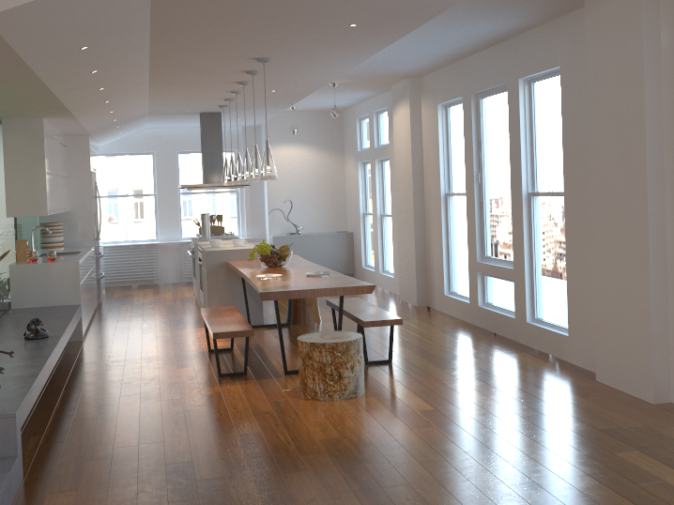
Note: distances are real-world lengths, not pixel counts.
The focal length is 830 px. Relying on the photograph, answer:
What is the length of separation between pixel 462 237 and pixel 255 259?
7.36 ft

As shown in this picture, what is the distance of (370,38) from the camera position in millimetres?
5968

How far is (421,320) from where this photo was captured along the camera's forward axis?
29.3 feet

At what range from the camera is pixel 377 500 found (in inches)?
154

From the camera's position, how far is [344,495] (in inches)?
157

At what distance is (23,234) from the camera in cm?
942

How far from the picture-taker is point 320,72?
7.67 meters

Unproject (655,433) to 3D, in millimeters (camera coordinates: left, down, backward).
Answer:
(-1792, 1013, -4758)

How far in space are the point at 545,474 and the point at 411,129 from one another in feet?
20.2

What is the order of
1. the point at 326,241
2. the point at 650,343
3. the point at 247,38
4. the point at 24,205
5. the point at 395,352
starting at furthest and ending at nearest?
the point at 326,241 → the point at 24,205 → the point at 395,352 → the point at 247,38 → the point at 650,343

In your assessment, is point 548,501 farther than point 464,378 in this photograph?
No

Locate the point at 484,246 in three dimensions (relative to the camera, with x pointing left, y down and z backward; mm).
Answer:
(-1471, -63, -8309)

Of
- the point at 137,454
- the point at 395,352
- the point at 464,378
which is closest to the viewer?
the point at 137,454

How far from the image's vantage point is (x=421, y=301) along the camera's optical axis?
9.95 m

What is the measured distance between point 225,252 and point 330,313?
4.89ft

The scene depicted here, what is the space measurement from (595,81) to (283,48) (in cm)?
229

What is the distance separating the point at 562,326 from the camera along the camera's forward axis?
22.6ft

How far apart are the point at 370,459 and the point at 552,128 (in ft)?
11.8

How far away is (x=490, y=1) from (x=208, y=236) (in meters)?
5.93

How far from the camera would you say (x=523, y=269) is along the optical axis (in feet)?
24.1

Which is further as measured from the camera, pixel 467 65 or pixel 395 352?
pixel 467 65

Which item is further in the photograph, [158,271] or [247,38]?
[158,271]

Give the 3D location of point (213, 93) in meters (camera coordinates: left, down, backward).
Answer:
(1.34, -1.72, -8.93)
